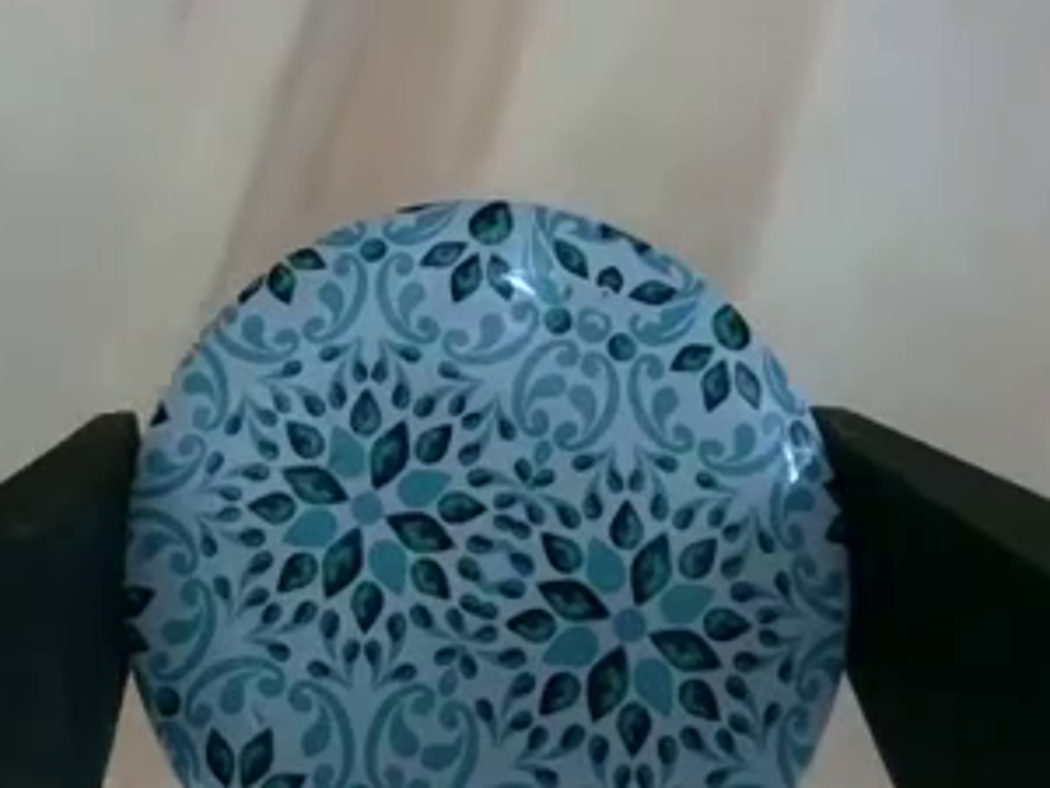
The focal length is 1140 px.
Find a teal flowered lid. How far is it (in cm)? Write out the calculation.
Pixel: (481, 530)
Opposite edges: (127, 558), (845, 558)
Size in pixels = 845 - 127 = 718 px
Physical size ≈ 5.9 cm
Depth = focal length · physical size / size in pixels = 1140 · 5.9 / 718 = 9.4 cm
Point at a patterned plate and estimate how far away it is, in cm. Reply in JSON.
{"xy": [162, 621], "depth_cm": 9.1}
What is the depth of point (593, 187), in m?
0.171
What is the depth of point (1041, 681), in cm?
7.3
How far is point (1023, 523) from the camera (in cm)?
8.0
